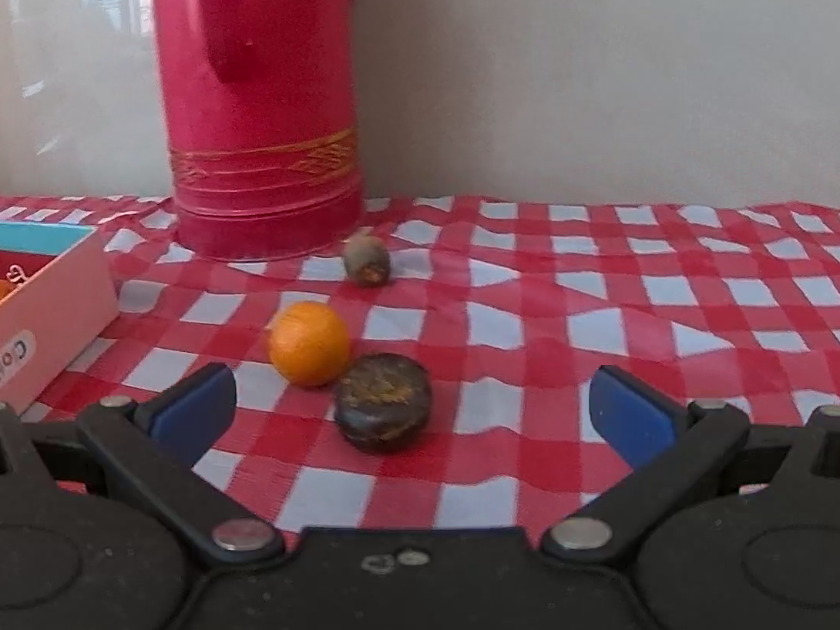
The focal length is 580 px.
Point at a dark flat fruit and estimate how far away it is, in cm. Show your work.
Pixel: (383, 402)
Opposite edges: (334, 399), (430, 405)
Size in the image = √((430 − 334)² + (405 − 399)²) = 96 px
Real size ≈ 3.9 cm
Depth = focal length × real size / size in the image = 580 × 3.9 / 96 = 23.6 cm
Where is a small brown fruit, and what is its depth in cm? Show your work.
Pixel: (367, 259)
Opposite edges: (366, 232), (366, 287)
Size in the image = 287 − 232 = 55 px
Real size ≈ 3.3 cm
Depth = focal length × real size / size in the image = 580 × 3.3 / 55 = 34.8 cm
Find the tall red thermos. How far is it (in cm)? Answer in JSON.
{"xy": [260, 21], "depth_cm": 32.8}
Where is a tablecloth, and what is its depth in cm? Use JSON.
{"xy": [737, 329], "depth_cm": 28.0}
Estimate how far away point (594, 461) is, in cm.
20.6
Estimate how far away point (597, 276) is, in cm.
34.2
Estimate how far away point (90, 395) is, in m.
0.250
